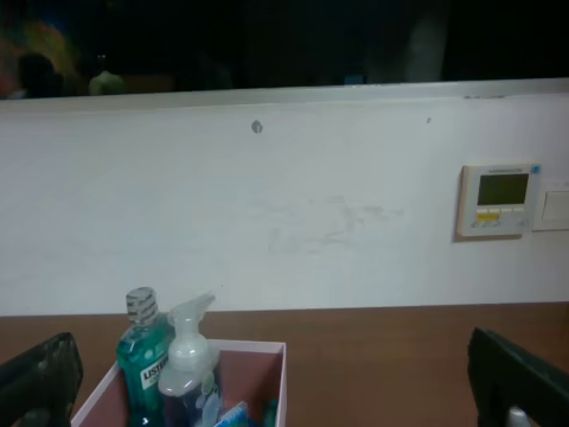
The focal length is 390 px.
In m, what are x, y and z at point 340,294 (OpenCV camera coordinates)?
(0.104, 0.152, 0.727)

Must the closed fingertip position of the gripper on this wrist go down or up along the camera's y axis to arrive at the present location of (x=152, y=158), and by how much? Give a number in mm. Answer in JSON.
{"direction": "up", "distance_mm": 128}

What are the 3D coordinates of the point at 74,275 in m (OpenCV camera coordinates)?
(-0.391, 0.116, 0.692)

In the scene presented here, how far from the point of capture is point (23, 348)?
604 mm

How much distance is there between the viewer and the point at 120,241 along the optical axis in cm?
67.8

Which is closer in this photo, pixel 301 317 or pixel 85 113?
pixel 85 113

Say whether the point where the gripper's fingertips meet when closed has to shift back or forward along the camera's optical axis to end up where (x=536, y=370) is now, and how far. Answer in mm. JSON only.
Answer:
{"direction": "back", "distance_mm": 24}

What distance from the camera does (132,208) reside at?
2.173ft

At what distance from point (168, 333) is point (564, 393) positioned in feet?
1.393

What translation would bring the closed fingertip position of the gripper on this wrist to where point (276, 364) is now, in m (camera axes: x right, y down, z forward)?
(-0.005, 0.150, 0.375)

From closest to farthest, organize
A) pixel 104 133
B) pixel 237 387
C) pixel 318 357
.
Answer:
1. pixel 237 387
2. pixel 318 357
3. pixel 104 133

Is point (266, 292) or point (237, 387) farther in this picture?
point (266, 292)

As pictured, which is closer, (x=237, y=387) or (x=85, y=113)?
(x=237, y=387)

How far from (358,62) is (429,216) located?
292mm

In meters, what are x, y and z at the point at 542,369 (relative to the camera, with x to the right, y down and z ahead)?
(0.046, 0.028, 0.071)

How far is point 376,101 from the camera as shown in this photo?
63.2 cm

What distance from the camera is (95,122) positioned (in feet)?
2.030

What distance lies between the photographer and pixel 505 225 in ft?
2.231

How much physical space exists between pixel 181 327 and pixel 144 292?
0.216ft

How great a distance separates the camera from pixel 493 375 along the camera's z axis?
0.265 feet

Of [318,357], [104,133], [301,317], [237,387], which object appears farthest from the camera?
[301,317]

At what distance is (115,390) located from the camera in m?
0.421

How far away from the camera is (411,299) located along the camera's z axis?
2.399ft

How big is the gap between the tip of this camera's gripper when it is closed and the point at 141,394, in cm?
39.6

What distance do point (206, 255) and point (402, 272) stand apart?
1.176ft

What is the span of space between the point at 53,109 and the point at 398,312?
690 millimetres

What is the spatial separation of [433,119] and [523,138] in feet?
0.506
